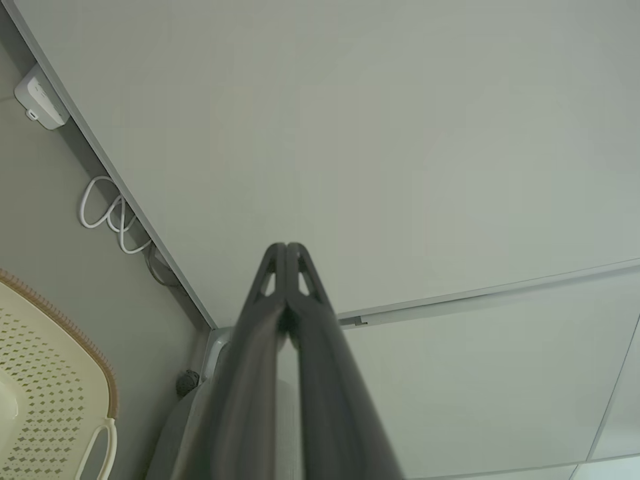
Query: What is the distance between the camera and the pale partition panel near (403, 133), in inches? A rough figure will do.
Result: Approximately 24 in.
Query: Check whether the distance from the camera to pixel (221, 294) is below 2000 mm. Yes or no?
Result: yes
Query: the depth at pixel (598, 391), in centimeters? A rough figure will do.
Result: It's roughly 112 cm from the lens.
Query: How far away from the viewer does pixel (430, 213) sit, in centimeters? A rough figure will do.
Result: 73 cm, roughly.
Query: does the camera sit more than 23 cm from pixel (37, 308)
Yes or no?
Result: yes
